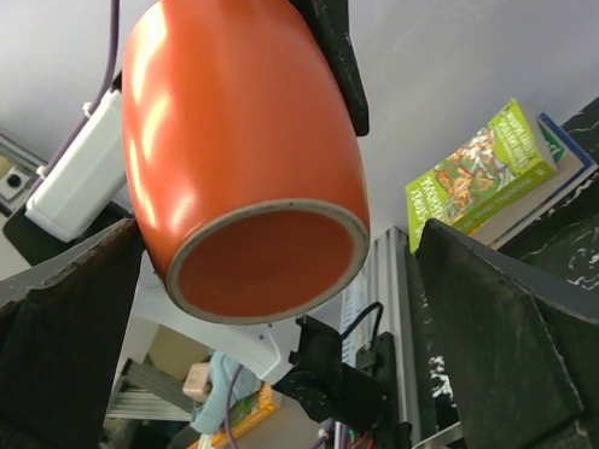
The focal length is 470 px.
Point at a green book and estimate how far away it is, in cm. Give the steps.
Position in the image: (506, 159)
Opposite edges: (410, 237), (540, 130)
Size in pixels = √((540 - 410)² + (237 - 130)²) = 168 px
Real size ≈ 20.3 cm
Depth = focal length · real size / size in pixels = 470 · 20.3 / 168 = 56.8 cm
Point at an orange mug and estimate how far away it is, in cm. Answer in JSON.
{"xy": [244, 156], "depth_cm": 11.6}
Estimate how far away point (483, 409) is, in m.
0.099
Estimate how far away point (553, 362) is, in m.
0.073
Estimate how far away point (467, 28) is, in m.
0.608
